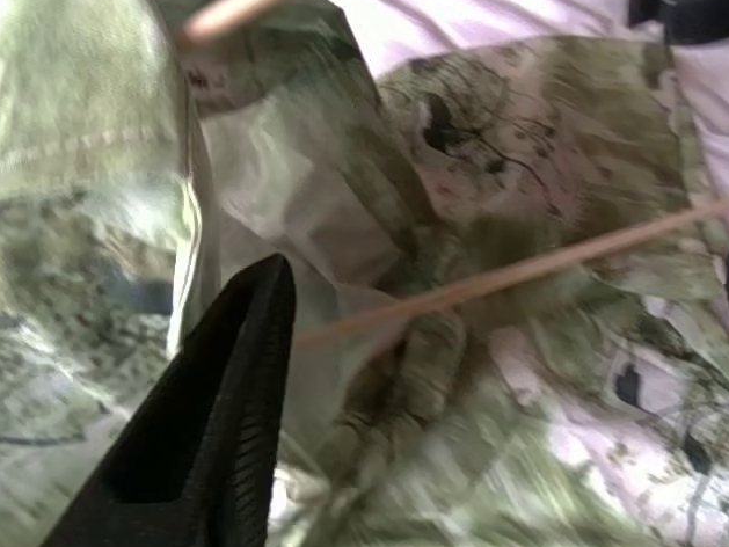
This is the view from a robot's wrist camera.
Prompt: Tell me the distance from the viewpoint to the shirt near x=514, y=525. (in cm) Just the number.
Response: 34.1

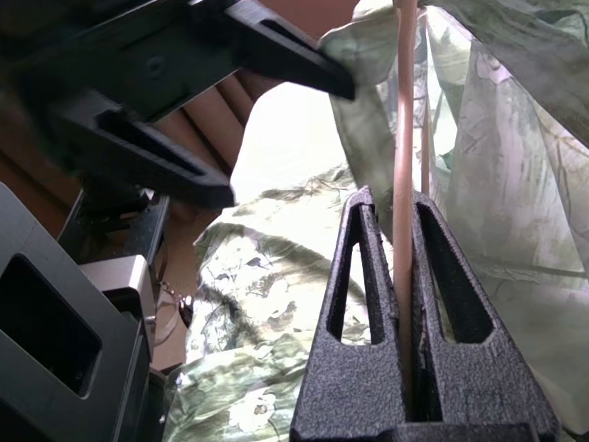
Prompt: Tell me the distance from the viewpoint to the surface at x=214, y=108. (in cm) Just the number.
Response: 161.5

